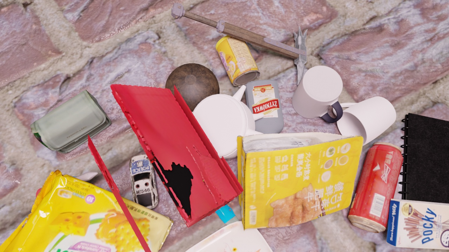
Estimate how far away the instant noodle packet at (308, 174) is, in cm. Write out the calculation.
Edge pixels: (237, 178), (355, 178)
True size ≈ 21.5 cm
Size in the image = 355 − 237 = 118 px
Focal length ≈ 320 px
Depth = focal length × true size ÷ size in the image = 320 × 21.5 ÷ 118 = 58.3 cm
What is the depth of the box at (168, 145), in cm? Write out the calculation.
Edge pixels: (118, 84), (198, 222)
True size ≈ 25.6 cm
Size in the image = √((198 − 118)² + (222 − 84)²) = 160 px
Depth = focal length × true size ÷ size in the image = 320 × 25.6 ÷ 160 = 51.2 cm
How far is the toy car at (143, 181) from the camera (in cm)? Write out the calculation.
Edge pixels: (142, 154), (149, 208)
True size ≈ 10.9 cm
Size in the image = √((149 − 142)² + (208 − 154)²) = 54 px
Depth = focal length × true size ÷ size in the image = 320 × 10.9 ÷ 54 = 64.6 cm
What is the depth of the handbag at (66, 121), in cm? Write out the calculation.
Edge pixels: (41, 143), (100, 105)
True size ≈ 13.8 cm
Size in the image = √((100 − 41)² + (143 − 105)²) = 70 px
Depth = focal length × true size ÷ size in the image = 320 × 13.8 ÷ 70 = 63.1 cm
